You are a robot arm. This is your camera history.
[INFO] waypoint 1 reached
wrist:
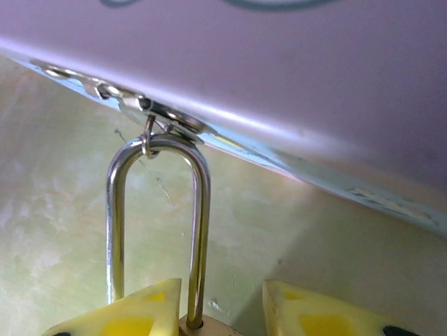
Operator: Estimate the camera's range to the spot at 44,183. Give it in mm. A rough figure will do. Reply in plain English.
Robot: Close to 147 mm.
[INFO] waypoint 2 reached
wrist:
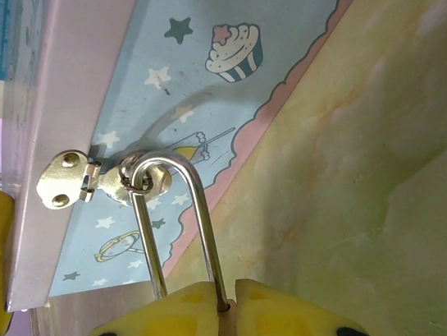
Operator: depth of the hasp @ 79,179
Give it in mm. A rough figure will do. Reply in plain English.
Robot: That's 90 mm.
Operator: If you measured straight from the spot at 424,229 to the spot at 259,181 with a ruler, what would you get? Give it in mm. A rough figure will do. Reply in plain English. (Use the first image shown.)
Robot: Best guess: 48 mm.
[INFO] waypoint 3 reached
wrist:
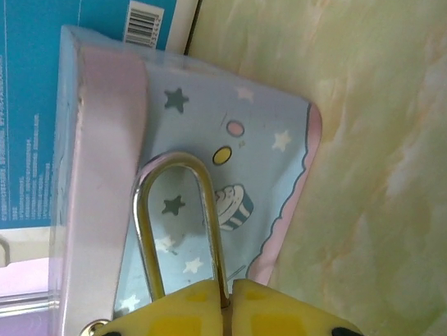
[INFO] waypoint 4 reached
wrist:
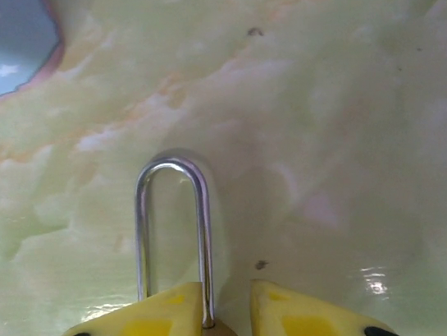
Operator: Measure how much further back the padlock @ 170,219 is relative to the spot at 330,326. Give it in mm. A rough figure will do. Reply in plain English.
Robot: Just about 39 mm.
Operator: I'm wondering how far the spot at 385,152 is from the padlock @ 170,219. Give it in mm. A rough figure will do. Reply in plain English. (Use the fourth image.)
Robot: 70 mm or so.
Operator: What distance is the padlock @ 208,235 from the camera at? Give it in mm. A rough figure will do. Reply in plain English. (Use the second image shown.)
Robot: 88 mm.
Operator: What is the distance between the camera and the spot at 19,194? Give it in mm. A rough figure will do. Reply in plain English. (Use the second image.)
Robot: The spot at 19,194 sits about 94 mm away.
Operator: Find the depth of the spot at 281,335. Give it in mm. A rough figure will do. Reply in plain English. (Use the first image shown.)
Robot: I'd say 68 mm.
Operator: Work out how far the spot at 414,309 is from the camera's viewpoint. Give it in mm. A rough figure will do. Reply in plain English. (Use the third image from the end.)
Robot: Its depth is about 75 mm.
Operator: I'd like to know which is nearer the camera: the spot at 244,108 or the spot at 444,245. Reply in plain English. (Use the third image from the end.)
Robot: The spot at 444,245, it seems.
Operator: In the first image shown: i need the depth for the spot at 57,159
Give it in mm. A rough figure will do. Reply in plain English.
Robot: The spot at 57,159 sits about 146 mm away.
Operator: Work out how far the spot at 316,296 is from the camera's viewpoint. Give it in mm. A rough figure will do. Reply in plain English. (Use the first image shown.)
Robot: The depth is 78 mm.
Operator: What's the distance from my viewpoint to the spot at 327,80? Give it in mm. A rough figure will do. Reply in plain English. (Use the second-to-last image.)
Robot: Maybe 105 mm.
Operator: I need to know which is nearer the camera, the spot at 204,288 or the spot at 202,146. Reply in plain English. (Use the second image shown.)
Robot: The spot at 204,288 is in front.
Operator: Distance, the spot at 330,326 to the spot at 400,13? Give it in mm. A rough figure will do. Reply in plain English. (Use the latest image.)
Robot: Best guess: 86 mm.
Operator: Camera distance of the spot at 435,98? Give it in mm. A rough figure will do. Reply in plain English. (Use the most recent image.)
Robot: 92 mm, roughly.
